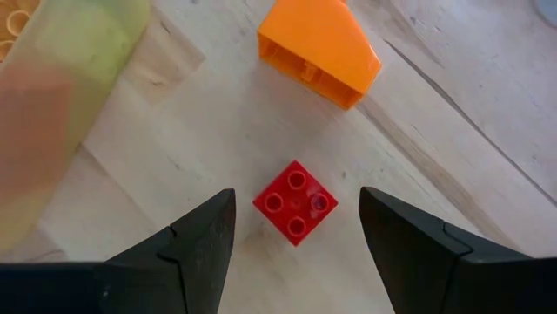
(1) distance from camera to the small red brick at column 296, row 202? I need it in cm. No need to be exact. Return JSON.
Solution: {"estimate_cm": 14}
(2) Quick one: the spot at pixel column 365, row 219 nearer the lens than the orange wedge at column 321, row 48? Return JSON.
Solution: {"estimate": true}
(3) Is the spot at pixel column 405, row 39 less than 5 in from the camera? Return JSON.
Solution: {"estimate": false}
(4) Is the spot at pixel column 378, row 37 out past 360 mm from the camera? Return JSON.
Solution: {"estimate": false}
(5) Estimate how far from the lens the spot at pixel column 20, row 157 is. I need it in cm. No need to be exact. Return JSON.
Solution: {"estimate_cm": 13}
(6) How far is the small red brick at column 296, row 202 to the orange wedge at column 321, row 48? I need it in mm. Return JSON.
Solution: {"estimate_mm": 78}
